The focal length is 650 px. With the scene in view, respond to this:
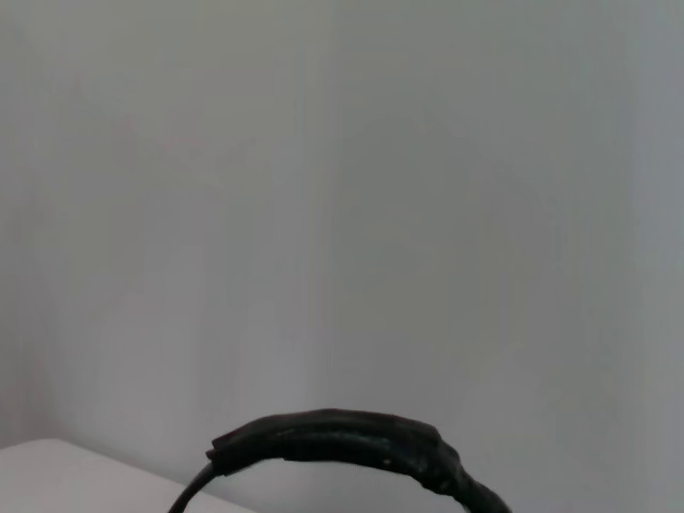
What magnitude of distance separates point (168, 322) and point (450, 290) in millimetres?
335

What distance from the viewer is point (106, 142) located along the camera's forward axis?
722mm

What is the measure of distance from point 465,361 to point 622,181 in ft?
0.56

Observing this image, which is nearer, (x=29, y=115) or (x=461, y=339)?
(x=461, y=339)

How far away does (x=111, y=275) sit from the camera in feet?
2.42

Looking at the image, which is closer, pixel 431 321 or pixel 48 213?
pixel 431 321

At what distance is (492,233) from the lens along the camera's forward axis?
47.1cm

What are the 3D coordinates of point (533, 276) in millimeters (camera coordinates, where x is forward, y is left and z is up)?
(455, -129, -13)

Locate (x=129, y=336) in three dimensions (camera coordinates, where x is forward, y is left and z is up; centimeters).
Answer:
(72.6, 24.5, -8.7)

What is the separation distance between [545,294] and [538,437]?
10.3 cm

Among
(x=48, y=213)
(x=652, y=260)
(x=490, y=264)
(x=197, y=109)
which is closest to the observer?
(x=652, y=260)

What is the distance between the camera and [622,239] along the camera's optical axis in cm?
41.9

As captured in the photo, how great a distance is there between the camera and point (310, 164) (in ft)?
1.85

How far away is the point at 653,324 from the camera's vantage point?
16.26 inches

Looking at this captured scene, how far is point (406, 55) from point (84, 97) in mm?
416

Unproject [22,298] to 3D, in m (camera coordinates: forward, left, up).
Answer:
(0.852, 0.425, -0.053)

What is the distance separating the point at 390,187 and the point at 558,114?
0.14 metres

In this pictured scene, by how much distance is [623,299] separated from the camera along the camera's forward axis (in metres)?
0.42

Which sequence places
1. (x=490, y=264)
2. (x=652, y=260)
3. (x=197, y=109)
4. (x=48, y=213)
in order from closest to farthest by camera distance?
(x=652, y=260) < (x=490, y=264) < (x=197, y=109) < (x=48, y=213)

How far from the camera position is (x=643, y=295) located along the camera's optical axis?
41.5 centimetres

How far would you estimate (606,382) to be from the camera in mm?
433

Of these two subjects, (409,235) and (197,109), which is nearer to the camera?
(409,235)

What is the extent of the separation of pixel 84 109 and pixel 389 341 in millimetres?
458
